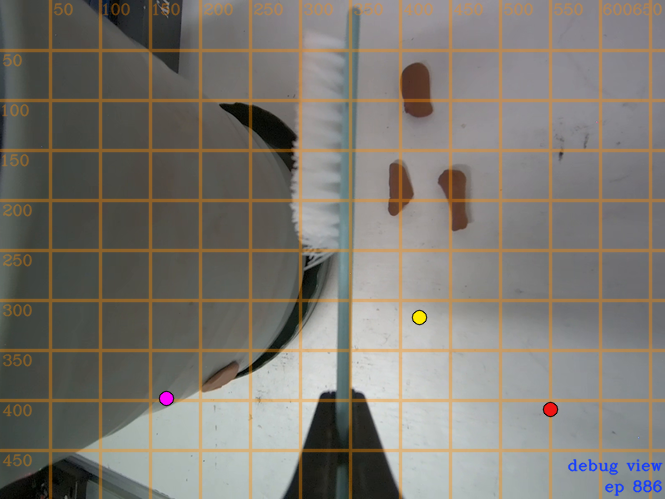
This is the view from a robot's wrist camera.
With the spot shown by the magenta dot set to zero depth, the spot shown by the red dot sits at 3.1 centimeters.
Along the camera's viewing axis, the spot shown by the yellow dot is 19.2 centimeters out.
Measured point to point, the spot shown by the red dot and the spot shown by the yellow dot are 8.5 centimeters apart.
